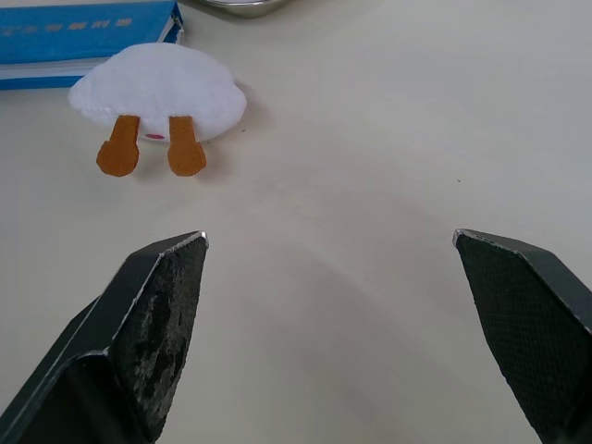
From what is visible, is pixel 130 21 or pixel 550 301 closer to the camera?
pixel 550 301

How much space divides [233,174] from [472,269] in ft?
0.473

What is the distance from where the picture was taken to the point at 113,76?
20.7 centimetres

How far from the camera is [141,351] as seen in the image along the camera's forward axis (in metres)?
0.061

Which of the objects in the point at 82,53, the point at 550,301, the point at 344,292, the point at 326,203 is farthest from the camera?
the point at 82,53

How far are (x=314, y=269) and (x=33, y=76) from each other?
250 millimetres

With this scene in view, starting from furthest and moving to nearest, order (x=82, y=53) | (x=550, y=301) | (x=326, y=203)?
(x=82, y=53) → (x=326, y=203) → (x=550, y=301)

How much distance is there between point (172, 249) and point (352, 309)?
8.6cm

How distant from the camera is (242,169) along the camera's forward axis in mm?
207

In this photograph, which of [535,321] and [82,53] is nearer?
[535,321]

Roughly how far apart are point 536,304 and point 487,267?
0.018 m

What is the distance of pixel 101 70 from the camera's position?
0.210 m

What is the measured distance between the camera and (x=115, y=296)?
0.061m

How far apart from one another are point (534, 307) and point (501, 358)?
1.8 centimetres

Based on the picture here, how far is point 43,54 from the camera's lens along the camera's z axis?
249 mm

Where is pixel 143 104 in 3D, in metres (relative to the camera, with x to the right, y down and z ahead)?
(-0.085, -0.065, 0.201)

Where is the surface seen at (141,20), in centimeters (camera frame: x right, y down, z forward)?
(-11.4, -14.9, 26.5)

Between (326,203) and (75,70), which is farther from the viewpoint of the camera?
(75,70)

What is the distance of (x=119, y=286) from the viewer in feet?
0.208

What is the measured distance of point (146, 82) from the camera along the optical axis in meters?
0.204

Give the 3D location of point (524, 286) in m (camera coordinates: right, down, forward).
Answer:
(0.045, 0.013, 0.070)

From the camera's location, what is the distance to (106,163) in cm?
19.1
